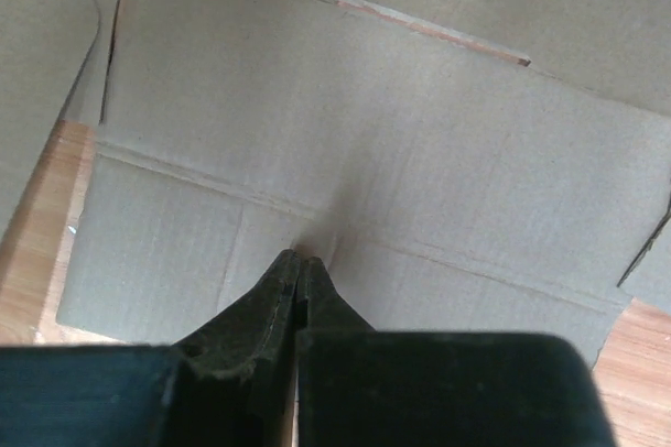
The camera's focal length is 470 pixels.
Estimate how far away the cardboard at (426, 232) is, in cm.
15.1
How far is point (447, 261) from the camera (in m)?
0.151
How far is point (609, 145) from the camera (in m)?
0.144
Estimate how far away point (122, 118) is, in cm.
14.7
